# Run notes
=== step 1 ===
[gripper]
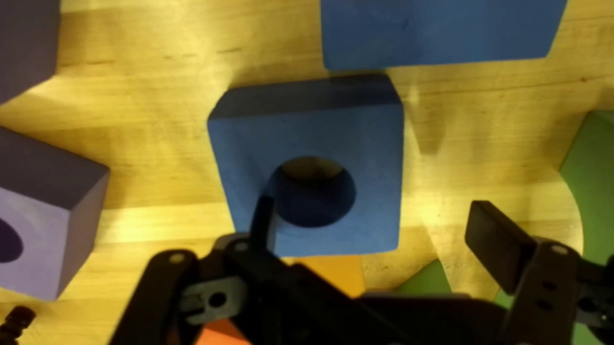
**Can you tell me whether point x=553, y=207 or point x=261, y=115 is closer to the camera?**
Point x=261, y=115

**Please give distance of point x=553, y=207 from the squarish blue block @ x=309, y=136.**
~0.149 meters

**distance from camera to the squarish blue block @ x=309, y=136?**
~0.140 meters

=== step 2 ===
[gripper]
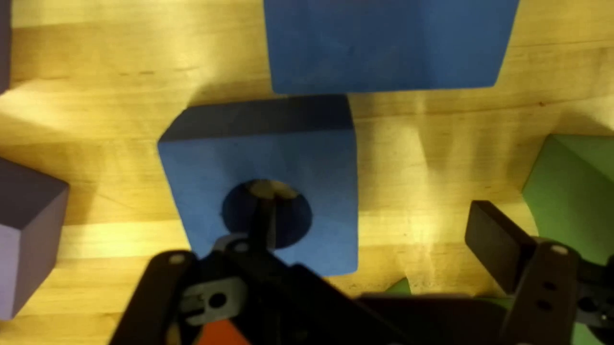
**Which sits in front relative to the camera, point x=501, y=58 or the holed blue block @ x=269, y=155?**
Point x=501, y=58

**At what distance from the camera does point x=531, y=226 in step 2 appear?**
~0.193 meters

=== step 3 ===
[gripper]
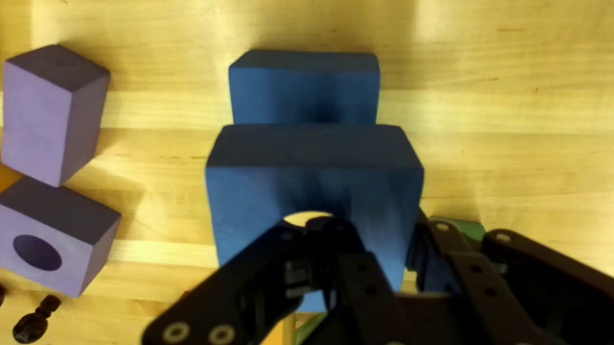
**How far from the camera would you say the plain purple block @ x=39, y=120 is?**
~0.202 meters

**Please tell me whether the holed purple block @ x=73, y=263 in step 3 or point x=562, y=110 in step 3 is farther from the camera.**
The holed purple block @ x=73, y=263 in step 3

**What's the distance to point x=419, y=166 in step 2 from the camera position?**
~0.175 meters

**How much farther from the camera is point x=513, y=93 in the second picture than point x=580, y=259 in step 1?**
0.043 meters

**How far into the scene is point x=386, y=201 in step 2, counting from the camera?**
~0.186 meters

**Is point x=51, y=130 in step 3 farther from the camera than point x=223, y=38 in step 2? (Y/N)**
Y

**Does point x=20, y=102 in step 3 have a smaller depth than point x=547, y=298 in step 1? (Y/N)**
N

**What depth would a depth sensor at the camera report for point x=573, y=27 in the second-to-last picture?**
~0.140 meters

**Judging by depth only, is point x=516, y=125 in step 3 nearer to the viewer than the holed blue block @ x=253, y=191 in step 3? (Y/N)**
N

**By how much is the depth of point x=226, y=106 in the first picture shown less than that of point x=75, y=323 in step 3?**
0.234 meters

